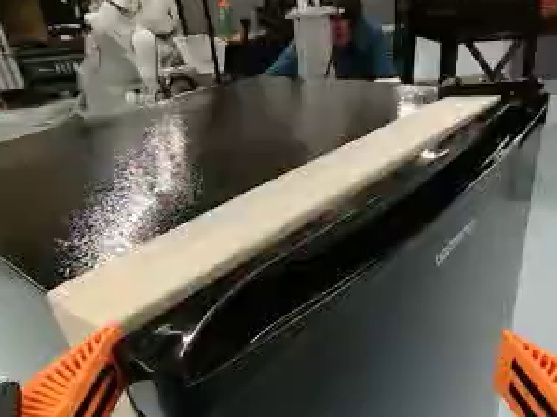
How far away from the viewer does point x=405, y=228 sit?
A: 55.4 cm
B: 118.8 cm
C: 254.8 cm
D: 25.8 cm
D
Tell me the distance from the viewpoint to point x=32, y=319.
A: 24.4 cm
B: 59.3 cm
C: 92.5 cm
D: 38.0 cm
A
Looking at this photo, is point x=92, y=147 or point x=341, y=47 farther from where the picture was taken?
A: point x=341, y=47
B: point x=92, y=147
A
Can you tell how far point x=341, y=38 is from the camera?
A: 210.8 cm
B: 430.8 cm
A
